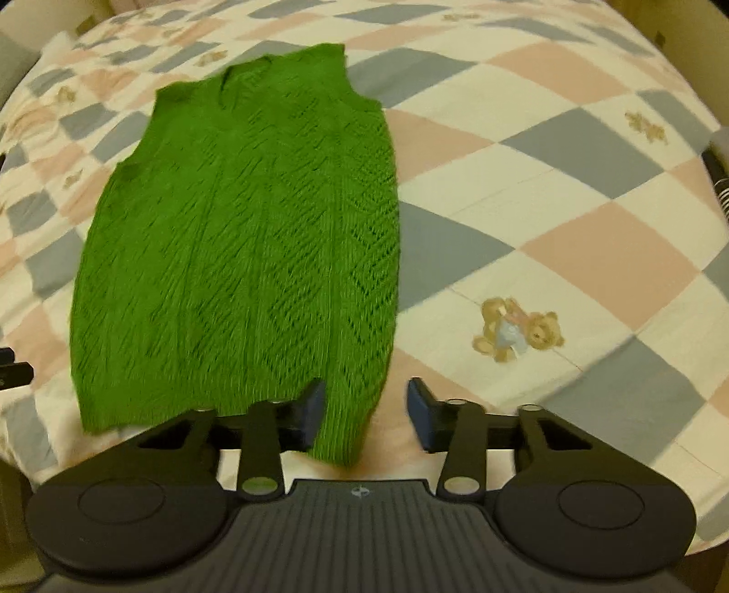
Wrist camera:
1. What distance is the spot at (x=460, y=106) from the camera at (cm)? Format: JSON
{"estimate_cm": 34.7}
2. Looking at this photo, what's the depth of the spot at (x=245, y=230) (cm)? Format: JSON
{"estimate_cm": 31.3}
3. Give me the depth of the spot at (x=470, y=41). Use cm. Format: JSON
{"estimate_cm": 36.9}
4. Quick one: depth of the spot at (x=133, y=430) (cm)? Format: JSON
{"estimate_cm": 27.6}
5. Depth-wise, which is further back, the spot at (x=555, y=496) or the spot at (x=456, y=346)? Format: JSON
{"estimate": "spot at (x=456, y=346)"}
